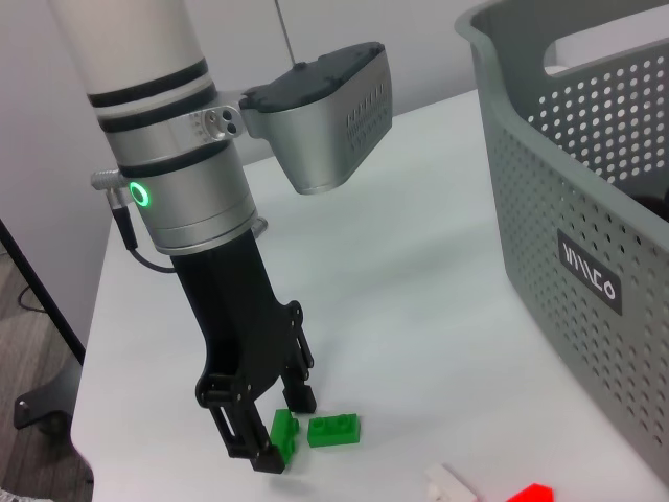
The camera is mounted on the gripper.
Q: how far apart the small green block at 283,429 and the spot at pixel 83,453
A: Approximately 156 millimeters.
Q: Measure the spot at pixel 332,35 to the spot at pixel 284,70, straight line.
A: That's roughly 71 millimeters.
Q: i need the depth for the small green block at 283,429
A: Its depth is about 393 millimeters.
Q: From where the camera stands, is the spot at pixel 248,76 or the spot at pixel 598,371 closer?
A: The spot at pixel 598,371 is in front.
Q: Checking: how far is the spot at pixel 284,70 from my camera right now?
A: It's about 767 millimeters away.
Q: In this photo, does the spot at pixel 59,140 lie less than 520 millimeters from the point the shot was taken from?
A: no
Q: What's the z-distance of the spot at pixel 406,54 from the camera?
A: Depth: 792 millimeters.
